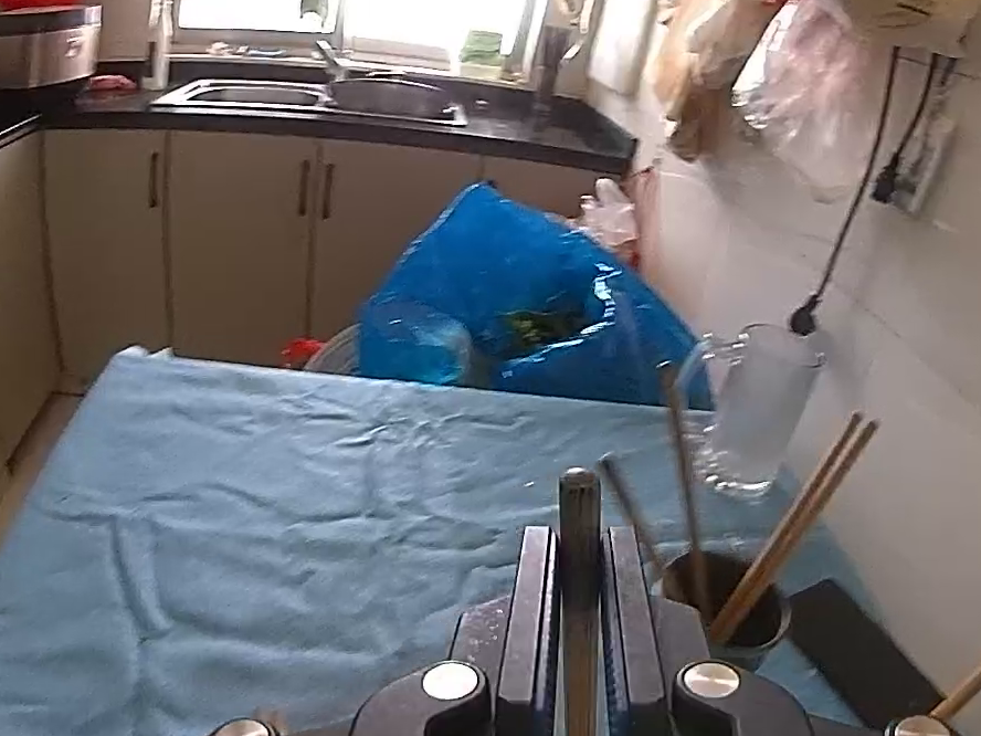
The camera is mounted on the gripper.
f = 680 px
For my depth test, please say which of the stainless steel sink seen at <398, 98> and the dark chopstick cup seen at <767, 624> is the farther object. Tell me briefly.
The farther one is the stainless steel sink.

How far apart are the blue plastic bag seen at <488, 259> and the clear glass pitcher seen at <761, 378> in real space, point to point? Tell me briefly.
17.6 inches

